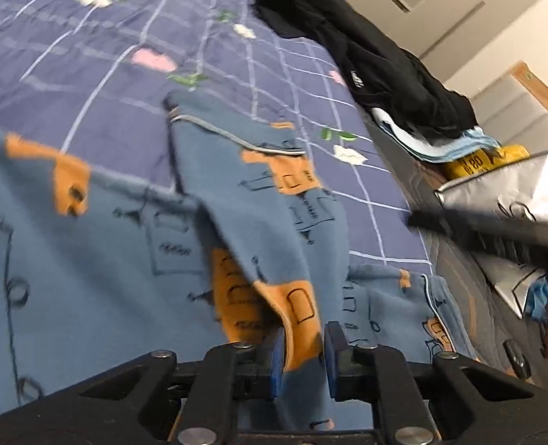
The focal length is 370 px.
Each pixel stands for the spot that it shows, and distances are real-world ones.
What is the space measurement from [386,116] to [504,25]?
1.686m

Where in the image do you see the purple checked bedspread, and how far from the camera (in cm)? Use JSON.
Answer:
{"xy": [55, 24], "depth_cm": 25.1}

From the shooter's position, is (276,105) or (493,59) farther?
(493,59)

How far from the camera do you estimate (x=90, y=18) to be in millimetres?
284

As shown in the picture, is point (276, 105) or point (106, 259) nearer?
point (106, 259)

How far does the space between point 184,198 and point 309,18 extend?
659mm

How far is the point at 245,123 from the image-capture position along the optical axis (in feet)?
0.993

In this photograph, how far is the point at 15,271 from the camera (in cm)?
12.5

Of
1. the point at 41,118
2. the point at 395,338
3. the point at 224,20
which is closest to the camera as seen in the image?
the point at 41,118

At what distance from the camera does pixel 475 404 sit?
62 millimetres

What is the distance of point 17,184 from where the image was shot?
0.143m

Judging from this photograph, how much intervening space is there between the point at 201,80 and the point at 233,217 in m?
0.182

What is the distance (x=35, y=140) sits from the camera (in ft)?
0.550

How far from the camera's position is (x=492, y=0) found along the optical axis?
1.545 metres

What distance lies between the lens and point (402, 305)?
28.7 centimetres

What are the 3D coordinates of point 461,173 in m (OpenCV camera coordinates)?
(0.508, -0.141, 0.914)

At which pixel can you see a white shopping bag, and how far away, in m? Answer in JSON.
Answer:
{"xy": [543, 196], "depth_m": 0.590}

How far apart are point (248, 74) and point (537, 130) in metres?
1.412

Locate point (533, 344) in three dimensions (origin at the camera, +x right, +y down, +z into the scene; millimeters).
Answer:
(569, 266, 639)
